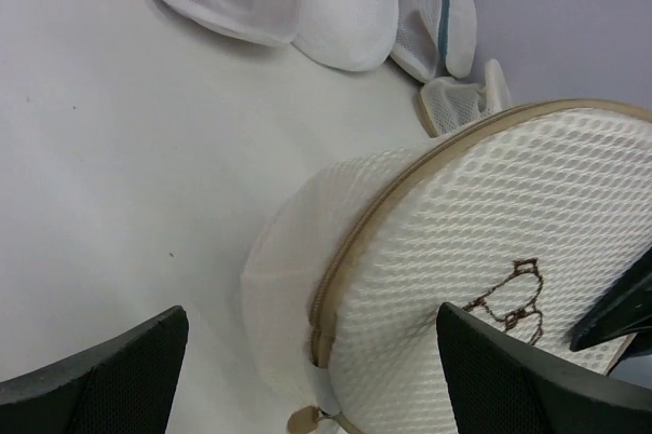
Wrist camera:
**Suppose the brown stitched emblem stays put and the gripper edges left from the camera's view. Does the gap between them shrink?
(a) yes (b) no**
(b)

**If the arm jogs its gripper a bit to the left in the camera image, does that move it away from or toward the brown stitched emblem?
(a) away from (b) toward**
(a)

